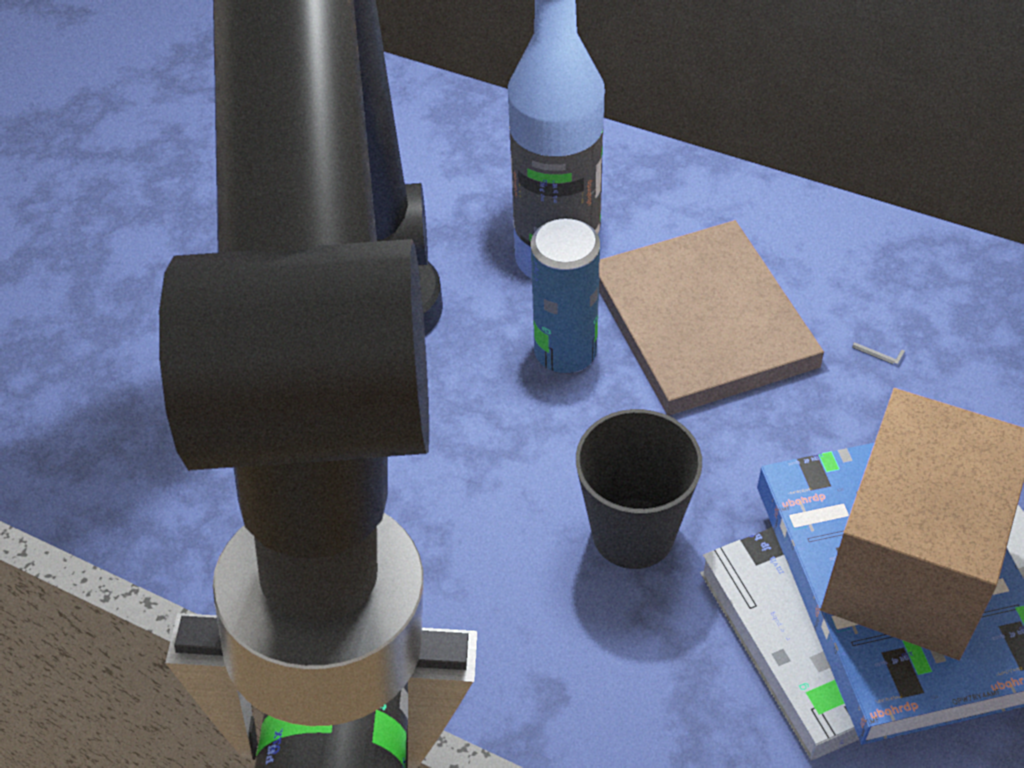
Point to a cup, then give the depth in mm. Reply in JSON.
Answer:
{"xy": [637, 478], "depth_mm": 1011}

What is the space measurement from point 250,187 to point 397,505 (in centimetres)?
63.9

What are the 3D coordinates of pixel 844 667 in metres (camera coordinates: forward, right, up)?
(0.881, 0.219, -0.187)

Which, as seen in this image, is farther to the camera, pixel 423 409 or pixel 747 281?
pixel 747 281

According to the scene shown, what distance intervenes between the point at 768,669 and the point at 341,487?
57.7cm

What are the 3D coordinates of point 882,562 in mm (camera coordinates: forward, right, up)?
(834, 231, -111)

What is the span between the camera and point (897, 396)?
89.2 centimetres

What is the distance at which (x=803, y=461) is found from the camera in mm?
983

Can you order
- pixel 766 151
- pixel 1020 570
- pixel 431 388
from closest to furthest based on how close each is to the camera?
1. pixel 1020 570
2. pixel 431 388
3. pixel 766 151

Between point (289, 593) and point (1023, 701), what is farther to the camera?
point (1023, 701)

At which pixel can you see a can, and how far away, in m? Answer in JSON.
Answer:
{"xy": [565, 295], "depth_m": 1.031}

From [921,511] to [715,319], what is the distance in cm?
32.1

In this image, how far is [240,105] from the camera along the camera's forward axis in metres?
0.436

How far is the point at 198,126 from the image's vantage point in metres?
1.321

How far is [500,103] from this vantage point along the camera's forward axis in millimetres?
1328

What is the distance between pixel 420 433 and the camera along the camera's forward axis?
1.277ft

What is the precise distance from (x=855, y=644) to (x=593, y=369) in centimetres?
33.2

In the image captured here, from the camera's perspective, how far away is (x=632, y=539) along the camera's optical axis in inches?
37.34

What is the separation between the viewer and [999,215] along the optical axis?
5.157ft
